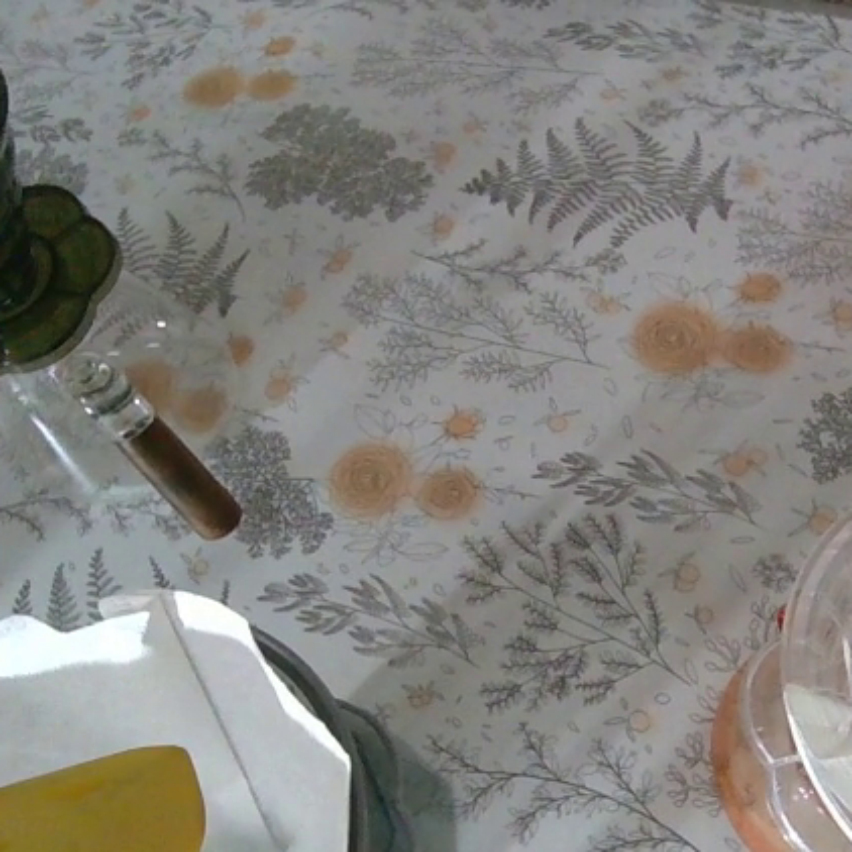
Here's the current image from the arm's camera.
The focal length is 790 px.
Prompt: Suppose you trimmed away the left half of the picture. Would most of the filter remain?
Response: No

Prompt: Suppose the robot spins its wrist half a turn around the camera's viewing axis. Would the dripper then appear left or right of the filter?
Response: Left

